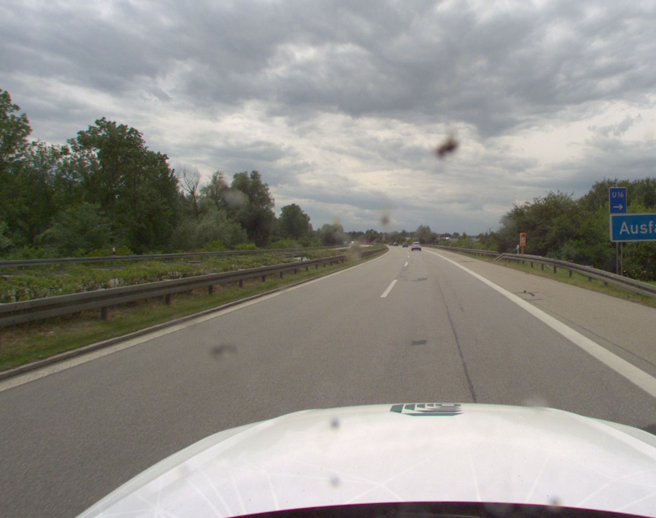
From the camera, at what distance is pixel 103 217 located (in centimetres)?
7107

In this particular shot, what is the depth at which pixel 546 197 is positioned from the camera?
3037cm

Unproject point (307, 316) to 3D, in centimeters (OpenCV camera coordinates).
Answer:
(-32, 124, 992)

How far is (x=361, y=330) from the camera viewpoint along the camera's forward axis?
7.87m

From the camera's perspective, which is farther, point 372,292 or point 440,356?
point 372,292

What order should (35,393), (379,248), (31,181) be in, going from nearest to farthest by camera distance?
(35,393) < (379,248) < (31,181)

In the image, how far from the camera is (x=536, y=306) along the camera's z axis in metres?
9.16

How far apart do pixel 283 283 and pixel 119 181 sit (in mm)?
62100

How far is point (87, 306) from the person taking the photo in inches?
325

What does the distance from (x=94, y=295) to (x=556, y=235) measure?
26.4 metres

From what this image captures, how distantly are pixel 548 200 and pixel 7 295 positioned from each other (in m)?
32.1

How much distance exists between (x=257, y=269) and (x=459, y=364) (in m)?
10.7

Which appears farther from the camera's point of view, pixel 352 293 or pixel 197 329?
pixel 352 293

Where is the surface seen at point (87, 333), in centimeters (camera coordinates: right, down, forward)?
(-383, 121, 832)

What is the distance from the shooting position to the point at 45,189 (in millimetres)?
82988

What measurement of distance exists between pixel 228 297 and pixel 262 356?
687 centimetres

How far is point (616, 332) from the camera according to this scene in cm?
618

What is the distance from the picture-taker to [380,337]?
7.18 m

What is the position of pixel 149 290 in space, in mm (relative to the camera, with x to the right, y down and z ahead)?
(-3488, 624, 9933)

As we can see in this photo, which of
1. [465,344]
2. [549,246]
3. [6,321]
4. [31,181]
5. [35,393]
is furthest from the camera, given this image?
[31,181]

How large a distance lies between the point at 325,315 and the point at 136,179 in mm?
71804

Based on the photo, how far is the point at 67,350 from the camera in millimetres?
7345

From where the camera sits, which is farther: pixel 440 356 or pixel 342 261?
pixel 342 261
